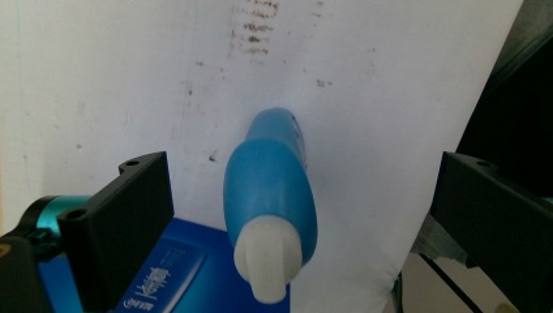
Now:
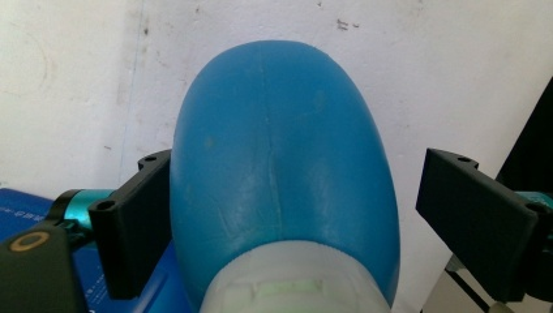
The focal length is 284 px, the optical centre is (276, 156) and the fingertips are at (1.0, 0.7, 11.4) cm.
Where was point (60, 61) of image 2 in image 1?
[135, 113]
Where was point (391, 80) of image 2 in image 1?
[357, 118]
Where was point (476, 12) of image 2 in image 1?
[412, 70]
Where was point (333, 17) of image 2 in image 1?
[314, 78]
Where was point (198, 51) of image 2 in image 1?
[224, 104]
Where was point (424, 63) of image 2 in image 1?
[379, 105]
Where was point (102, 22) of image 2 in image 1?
[162, 88]
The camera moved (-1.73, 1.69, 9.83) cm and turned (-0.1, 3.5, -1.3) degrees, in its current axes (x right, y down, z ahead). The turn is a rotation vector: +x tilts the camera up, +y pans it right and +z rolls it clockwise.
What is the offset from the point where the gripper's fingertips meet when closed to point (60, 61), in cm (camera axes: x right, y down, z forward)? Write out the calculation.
Match in image 1: (135, 113)
Lens distortion: small
Without the rotation = (135, 113) rotated by (0.1, -3.5, 1.3) degrees = (114, 108)
Parallax in x = 114 − 60 = 54 px
Pixels from centre = 114 − 276 = -162 px
Depth = (focal length × move right − pixels from centre × move ahead) ÷ parallax = (284 × (-1.73) − (-162) × 9.83) ÷ 54 = (-491.32 − (-1592.46)) ÷ 54 = 1101.14 ÷ 54 = 20.4 cm
Right of the camera ≈ -15.7 cm
Down from the camera ≈ -6.9 cm
From the fingertips = (right, down, depth) − fingertips = (-15.7, -6.9, 20.4) − (1.0, 0.7, 11.4) = (-16.7, -7.6, 9.0) cm
If I closed now, would that point be between the fingertips? no
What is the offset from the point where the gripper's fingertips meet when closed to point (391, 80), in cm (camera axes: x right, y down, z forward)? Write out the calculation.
Match in image 1: (357, 118)
Lens distortion: small
Without the rotation = (357, 118) rotated by (0.1, -3.5, 1.3) degrees = (339, 120)
Parallax in x = 339 − 391 = -52 px
Pixels from centre = 339 − 276 = 63 px
Depth = (focal length × move right − pixels from centre × move ahead) ÷ parallax = (284 × (-1.73) − 63 × 9.83) ÷ (-52) = (-491.32 − 619.29) ÷ (-52) = -1110.61 ÷ (-52) = 21.4 cm
Right of the camera = (x − centre x) × depth ÷ focal length = (391 − 276) × 21.4 ÷ 284 = 8.7 cm
Down from the camera = (y − centre y) × depth ÷ focal length = (80 − 156) × 21.4 ÷ 284 = -5.7 cm
From the fingertips = (right, down, depth) − fingertips = (8.7, -5.7, 21.4) − (1.0, 0.7, 11.4) = (7.7, -6.4, 10.0) cm
If I closed now, would that point be between the fingertips? no
